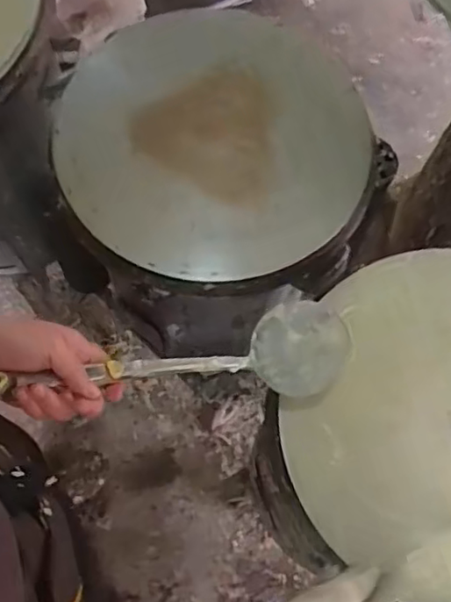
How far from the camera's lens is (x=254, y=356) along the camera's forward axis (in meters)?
0.634

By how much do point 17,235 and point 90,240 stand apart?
1.412 ft

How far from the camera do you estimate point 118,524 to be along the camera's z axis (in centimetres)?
138.8

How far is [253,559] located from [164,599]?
214 mm

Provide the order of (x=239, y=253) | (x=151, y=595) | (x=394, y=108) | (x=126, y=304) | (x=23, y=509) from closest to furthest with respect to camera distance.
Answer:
(x=23, y=509) < (x=239, y=253) < (x=126, y=304) < (x=151, y=595) < (x=394, y=108)

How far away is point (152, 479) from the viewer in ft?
4.707

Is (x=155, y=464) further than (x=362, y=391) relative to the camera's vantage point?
Yes

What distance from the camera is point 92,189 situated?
75.2cm

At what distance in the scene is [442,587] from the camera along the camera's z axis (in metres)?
0.607

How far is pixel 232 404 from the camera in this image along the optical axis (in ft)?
4.873

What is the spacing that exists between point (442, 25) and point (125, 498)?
1.674m

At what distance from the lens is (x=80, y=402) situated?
474mm

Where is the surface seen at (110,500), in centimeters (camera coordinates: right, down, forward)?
(-26.0, 45.3, 138.4)

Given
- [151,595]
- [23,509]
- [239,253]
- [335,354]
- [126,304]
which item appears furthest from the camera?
[151,595]

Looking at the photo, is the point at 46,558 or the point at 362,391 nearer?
the point at 46,558

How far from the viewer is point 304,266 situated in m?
0.755

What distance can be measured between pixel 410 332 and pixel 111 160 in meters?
0.417

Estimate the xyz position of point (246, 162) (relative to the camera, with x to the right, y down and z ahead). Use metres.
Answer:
(0.025, -0.173, 0.792)

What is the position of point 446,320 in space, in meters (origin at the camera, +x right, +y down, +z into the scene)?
(0.239, 0.022, 0.684)

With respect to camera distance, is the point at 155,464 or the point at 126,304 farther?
the point at 155,464

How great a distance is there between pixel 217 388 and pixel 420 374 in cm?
60.1

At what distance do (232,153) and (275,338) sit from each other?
0.272 metres

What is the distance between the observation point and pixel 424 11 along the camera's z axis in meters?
1.975
